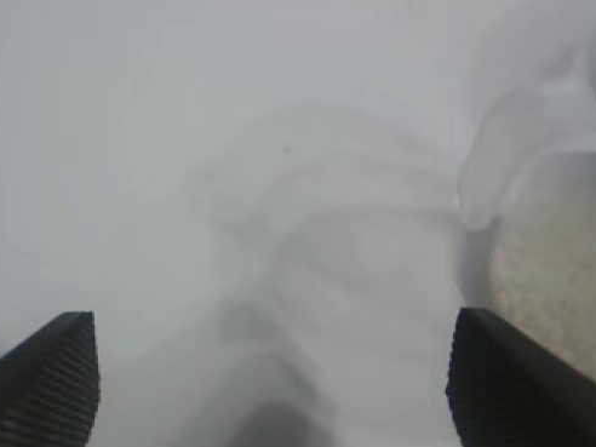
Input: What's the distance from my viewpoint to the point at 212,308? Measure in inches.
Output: 7.2 in
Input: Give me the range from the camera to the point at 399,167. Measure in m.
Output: 0.223 m
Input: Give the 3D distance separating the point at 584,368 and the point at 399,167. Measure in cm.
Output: 8.9 cm
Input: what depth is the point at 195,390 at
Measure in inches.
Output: 6.5 in
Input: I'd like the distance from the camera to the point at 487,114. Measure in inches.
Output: 9.7 in
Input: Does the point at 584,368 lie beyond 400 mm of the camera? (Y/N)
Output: N
